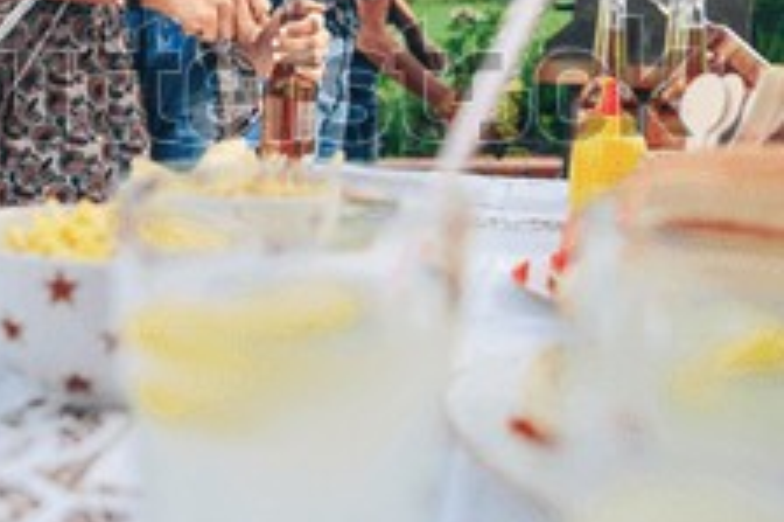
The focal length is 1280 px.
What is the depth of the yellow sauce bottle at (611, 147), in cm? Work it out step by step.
Endpoints: (612, 78), (571, 218)
Real size ≈ 11.7 cm
Size in the image = √((612 - 571)² + (218 - 78)²) = 146 px
Distance = focal length · real size / size in the image = 1280 · 11.7 / 146 = 102.6 cm
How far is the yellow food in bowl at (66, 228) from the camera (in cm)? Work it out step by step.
Endpoints: (3, 234), (116, 238)
Real size ≈ 5.7 cm
Size in the image = √((116 - 3)² + (238 - 234)²) = 113 px
Distance = focal length · real size / size in the image = 1280 · 5.7 / 113 = 64.6 cm
